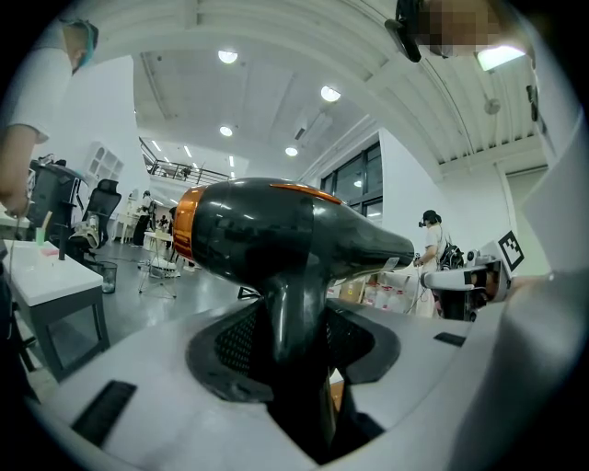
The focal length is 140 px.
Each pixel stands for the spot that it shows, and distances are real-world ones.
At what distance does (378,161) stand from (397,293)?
3879mm

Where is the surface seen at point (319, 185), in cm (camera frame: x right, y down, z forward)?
(131.7, -217.5, 637.0)

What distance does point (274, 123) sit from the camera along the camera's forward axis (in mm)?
5021

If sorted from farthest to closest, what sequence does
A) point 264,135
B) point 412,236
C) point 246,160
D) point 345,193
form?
point 246,160 > point 264,135 > point 345,193 > point 412,236

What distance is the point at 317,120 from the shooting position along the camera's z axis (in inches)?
156.97

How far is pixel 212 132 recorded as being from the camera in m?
5.17

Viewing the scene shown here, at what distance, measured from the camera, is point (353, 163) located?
15.304 feet

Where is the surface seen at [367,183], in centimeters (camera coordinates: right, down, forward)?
(239.8, -150.2, 395.1)

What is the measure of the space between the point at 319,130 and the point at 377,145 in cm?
213.2

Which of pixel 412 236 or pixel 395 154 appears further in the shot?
pixel 395 154

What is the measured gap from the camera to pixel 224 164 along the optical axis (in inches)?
287.30

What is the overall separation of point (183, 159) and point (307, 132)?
747.8cm

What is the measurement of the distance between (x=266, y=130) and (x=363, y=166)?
452.3 cm

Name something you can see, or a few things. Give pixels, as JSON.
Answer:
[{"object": "hair dryer", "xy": [286, 229]}]

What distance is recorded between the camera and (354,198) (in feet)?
13.60

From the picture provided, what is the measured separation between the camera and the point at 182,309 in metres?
1.06

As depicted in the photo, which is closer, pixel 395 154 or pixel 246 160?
pixel 395 154

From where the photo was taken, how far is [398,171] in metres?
2.50
